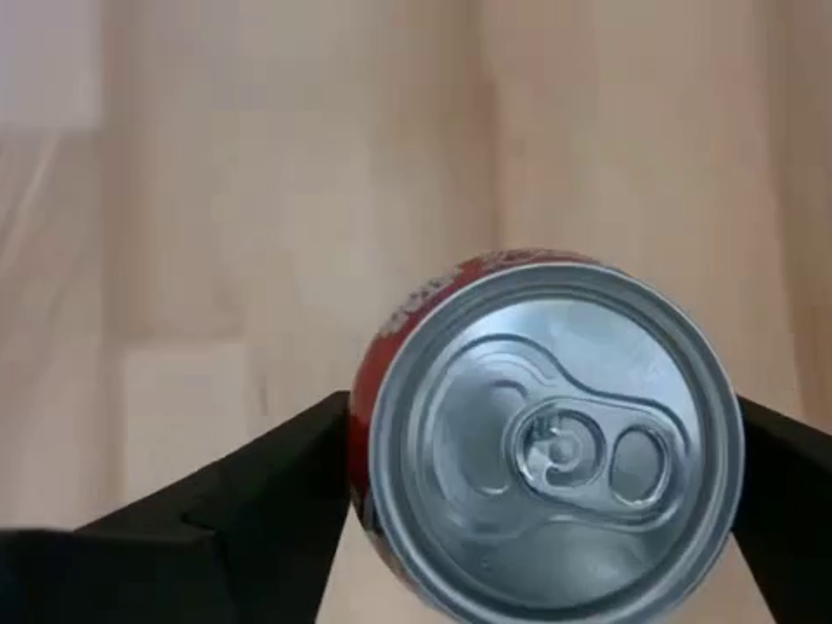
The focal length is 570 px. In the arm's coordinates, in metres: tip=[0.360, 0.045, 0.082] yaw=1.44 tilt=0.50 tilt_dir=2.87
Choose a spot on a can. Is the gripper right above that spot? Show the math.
Can: pixel (548, 425)
Spot straight below the gripper: (541, 411)
Offset right in the image ≈ -0.004 m
Offset up in the image ≈ -0.001 m
Image right, in the arm's axes = (cos(yaw), sin(yaw)) = (cos(1.44), sin(1.44)) = (0.130, 0.991)
Image up, in the arm's axes = (-sin(yaw), cos(yaw)) = (-0.991, 0.130)
Move = offset right × image right + offset up × image up = -0.004 × (0.130, 0.991) + (-0.001) × (-0.991, 0.130) = (0.000, -0.004) m
New position = tip + move = (0.360, 0.045) + (0.000, -0.004) = (0.360, 0.041) m
Length of the move = √(0.000² + (-0.004)²) = 0.004 m
Lined up (within 0.02 m)? 0.004 < 0.02, so yes
